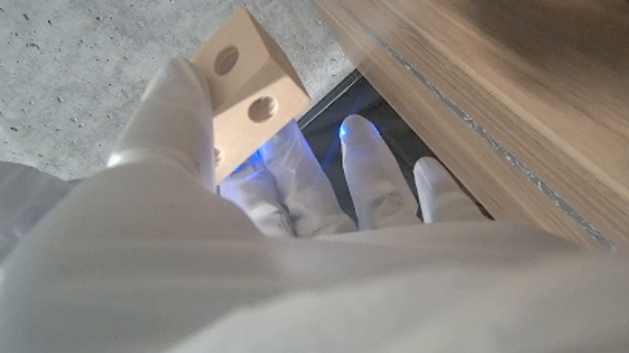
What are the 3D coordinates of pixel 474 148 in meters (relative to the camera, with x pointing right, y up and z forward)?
(0.166, 0.026, 0.360)

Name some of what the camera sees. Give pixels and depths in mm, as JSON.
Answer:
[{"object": "block", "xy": [242, 81], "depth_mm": 125}]

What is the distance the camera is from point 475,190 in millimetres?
482

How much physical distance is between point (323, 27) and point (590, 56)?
675 mm

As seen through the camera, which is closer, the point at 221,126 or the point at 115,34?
the point at 221,126

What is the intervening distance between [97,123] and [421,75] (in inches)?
24.35

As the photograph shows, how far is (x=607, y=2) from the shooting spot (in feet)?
0.382

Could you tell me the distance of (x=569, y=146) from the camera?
193 mm

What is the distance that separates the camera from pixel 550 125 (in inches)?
7.75

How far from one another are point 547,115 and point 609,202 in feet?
0.190

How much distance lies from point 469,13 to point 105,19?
1.947 ft

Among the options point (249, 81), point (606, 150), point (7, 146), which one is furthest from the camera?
point (7, 146)

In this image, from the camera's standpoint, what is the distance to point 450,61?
0.269 metres

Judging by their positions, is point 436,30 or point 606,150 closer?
point 606,150

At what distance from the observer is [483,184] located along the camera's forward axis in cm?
42.1

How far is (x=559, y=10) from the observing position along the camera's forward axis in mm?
138

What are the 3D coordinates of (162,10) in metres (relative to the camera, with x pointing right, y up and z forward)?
(-0.254, 0.255, 0.616)

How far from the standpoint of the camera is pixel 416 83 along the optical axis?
0.396 metres
